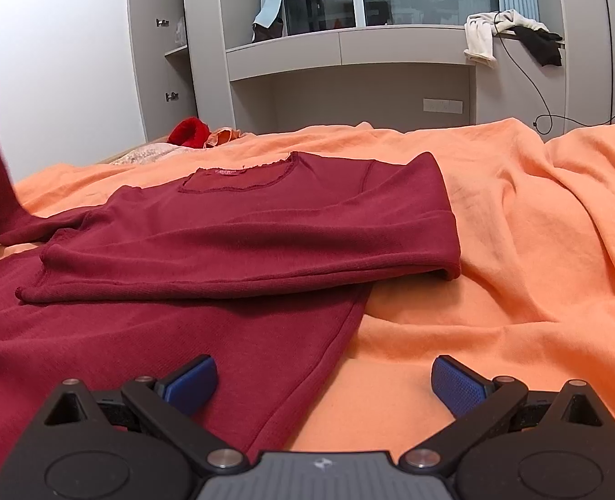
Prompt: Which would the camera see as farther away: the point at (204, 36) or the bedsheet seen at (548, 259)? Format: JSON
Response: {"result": "point at (204, 36)"}

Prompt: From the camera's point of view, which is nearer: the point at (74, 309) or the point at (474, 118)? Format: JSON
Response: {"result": "point at (74, 309)"}

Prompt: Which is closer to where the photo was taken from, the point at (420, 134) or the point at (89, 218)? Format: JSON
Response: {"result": "point at (89, 218)"}

